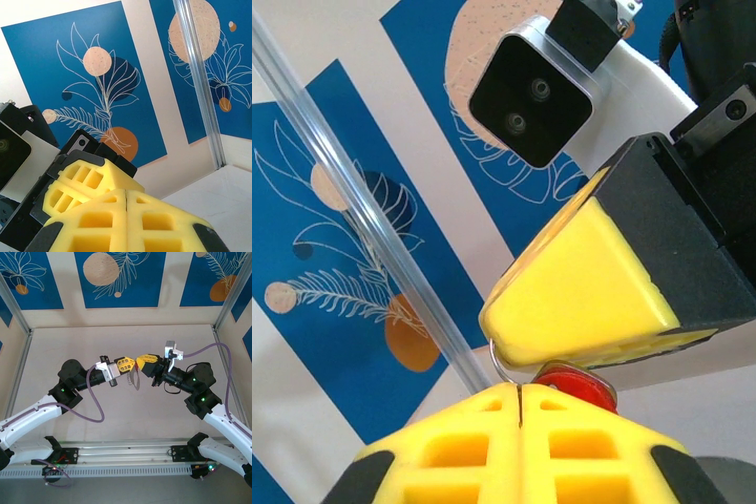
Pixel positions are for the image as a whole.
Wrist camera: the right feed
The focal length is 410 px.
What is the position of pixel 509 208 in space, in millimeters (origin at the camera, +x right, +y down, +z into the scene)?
(11, -77, 735)

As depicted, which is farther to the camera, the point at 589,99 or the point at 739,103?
the point at 589,99

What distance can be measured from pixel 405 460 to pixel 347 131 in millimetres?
825

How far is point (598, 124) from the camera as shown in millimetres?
163

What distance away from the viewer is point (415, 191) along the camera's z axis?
0.79 meters

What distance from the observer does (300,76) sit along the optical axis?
780mm

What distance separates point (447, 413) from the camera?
0.253 feet

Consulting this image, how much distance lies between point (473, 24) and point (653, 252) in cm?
64.2

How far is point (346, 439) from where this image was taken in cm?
65.5

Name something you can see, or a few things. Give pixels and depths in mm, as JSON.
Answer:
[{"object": "key", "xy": [575, 385], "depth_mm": 92}]

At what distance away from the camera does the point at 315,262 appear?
2.372ft

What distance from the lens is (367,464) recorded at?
0.06 m

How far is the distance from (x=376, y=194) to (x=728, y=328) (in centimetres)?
80.0

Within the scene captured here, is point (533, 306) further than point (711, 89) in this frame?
No

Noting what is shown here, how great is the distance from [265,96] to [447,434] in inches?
34.10

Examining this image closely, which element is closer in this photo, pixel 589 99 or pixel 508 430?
pixel 508 430

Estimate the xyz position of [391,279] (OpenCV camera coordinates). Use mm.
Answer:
(-230, 57, 850)

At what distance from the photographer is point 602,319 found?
9.0 centimetres
